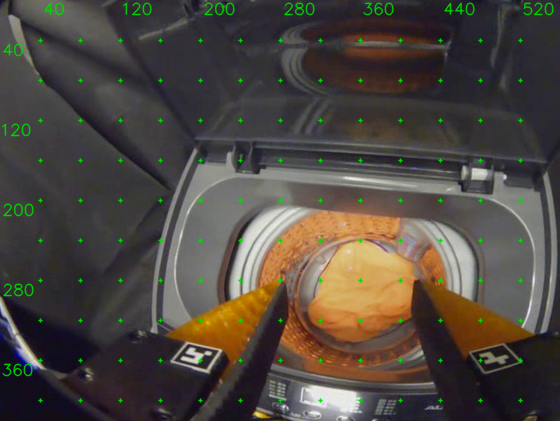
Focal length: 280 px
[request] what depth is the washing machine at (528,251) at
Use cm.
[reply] I'd estimate 14.6 centimeters.
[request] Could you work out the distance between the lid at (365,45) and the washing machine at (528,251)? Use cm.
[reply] They're about 20.8 centimeters apart.
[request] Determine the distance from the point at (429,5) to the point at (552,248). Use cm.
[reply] I get 20.8 centimeters.
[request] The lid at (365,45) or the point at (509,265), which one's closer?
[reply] The lid at (365,45) sits closer.
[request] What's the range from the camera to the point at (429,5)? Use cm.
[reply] Close to 8.1 centimeters.
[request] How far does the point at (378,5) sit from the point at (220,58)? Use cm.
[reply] The distance is about 11.4 centimeters.
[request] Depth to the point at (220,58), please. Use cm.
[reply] Roughly 16.3 centimeters.
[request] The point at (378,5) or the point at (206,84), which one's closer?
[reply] I'd say the point at (378,5).
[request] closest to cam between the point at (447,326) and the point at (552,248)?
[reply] The point at (447,326), I think.
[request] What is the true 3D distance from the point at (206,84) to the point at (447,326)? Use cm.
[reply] Roughly 23.5 centimeters.
